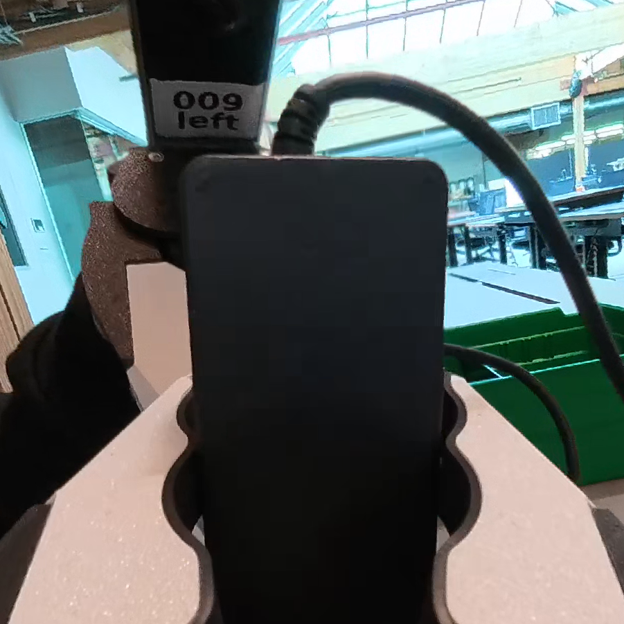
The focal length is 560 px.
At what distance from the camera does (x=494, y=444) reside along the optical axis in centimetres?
10.1

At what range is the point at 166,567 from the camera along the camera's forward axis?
0.07 meters

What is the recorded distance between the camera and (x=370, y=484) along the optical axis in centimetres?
10.3

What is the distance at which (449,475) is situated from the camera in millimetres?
100

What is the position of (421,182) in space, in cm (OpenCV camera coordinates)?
(1.8, -1.9, 9.9)

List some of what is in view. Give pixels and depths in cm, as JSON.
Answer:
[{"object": "black USB hub", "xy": [316, 447], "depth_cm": 10.2}]

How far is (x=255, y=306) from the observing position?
100 mm

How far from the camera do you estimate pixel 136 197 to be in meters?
0.21

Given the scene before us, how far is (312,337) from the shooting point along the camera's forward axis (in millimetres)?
101

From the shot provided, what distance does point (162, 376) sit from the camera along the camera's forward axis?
0.17 metres
